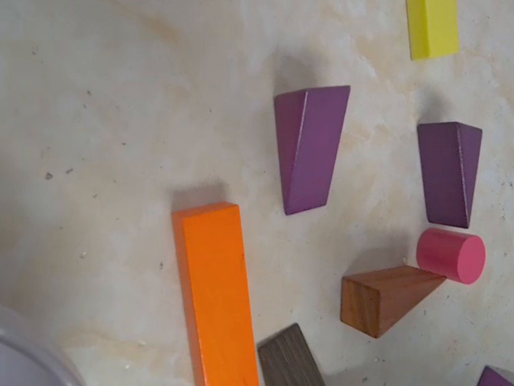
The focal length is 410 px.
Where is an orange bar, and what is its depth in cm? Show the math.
Pixel: (215, 308)
Edges: (185, 311), (249, 303)
Span in the image = √((249 - 185)² + (311 - 303)²) = 64 px
True span ≈ 3.1 cm
Depth = focal length · true span / span in the image = 410 · 3.1 / 64 = 19.9 cm
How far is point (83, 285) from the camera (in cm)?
17.2
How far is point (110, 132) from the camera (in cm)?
17.2
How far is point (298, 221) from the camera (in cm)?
22.6
